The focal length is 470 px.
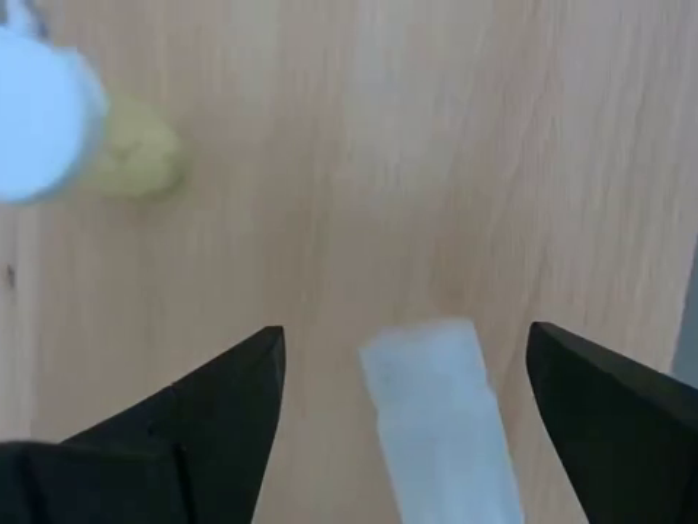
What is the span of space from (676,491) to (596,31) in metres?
0.125

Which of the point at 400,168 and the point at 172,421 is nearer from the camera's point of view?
the point at 172,421

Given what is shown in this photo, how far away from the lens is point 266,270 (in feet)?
0.453

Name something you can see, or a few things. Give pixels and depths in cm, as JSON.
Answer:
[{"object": "pale bottle", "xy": [436, 424], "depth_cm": 14.5}]

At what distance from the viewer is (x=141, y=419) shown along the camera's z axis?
0.206 feet

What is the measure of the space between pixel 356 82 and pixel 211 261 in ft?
0.215

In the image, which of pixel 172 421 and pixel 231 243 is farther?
pixel 231 243

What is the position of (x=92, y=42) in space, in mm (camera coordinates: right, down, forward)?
(-69, -59, 129)

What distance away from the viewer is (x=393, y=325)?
5.58 inches

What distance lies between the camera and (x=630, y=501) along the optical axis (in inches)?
2.72

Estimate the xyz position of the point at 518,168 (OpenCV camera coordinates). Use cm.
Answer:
(5.0, -2.8, 13.8)

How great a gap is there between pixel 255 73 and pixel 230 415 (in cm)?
9.6

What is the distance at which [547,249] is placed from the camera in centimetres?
14.1

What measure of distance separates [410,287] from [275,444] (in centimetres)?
6.3

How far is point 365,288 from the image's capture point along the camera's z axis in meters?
0.140

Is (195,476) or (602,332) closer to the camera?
(195,476)

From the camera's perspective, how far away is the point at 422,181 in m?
0.137

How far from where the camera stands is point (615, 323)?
0.145 m
